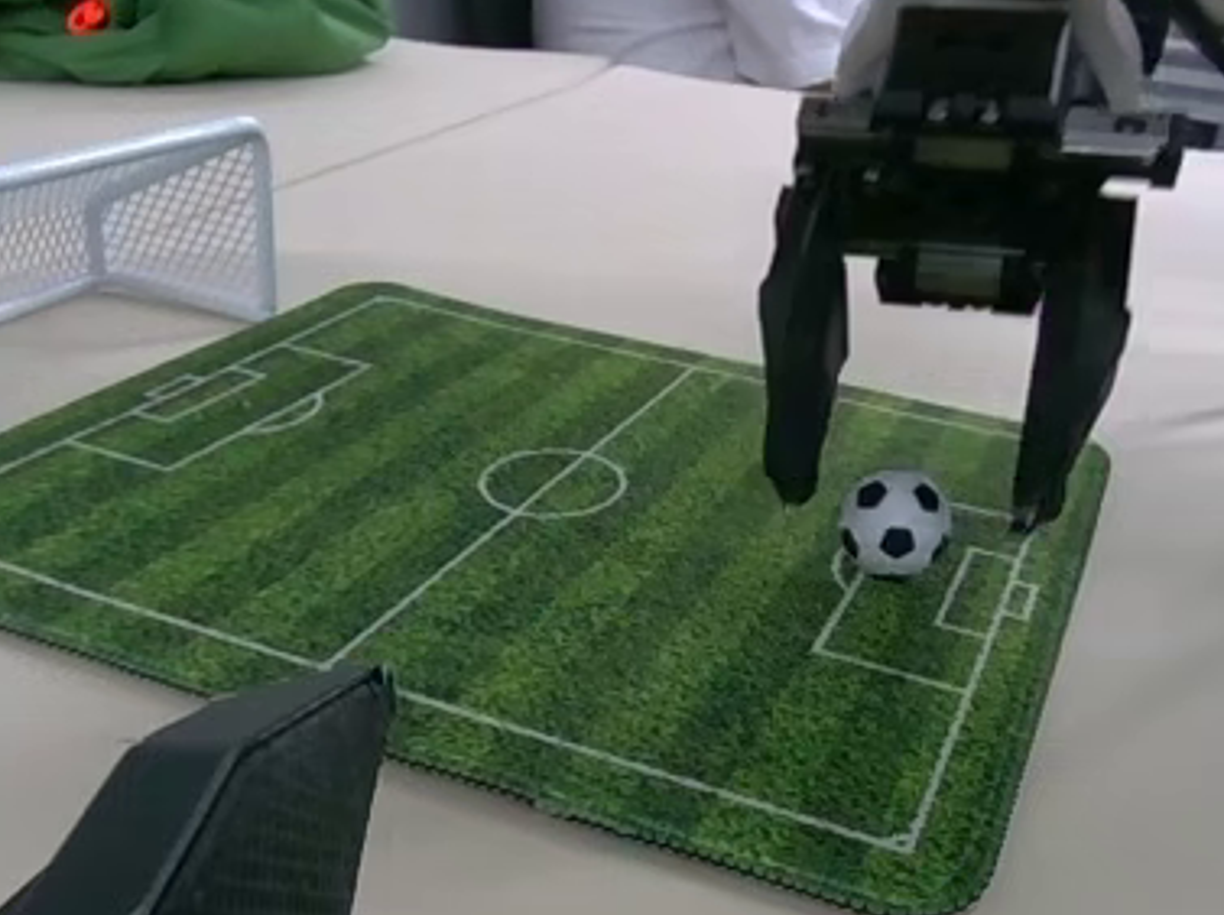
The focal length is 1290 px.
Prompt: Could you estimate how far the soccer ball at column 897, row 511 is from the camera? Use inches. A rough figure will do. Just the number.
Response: 10

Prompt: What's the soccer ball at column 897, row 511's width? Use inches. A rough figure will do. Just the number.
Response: 1

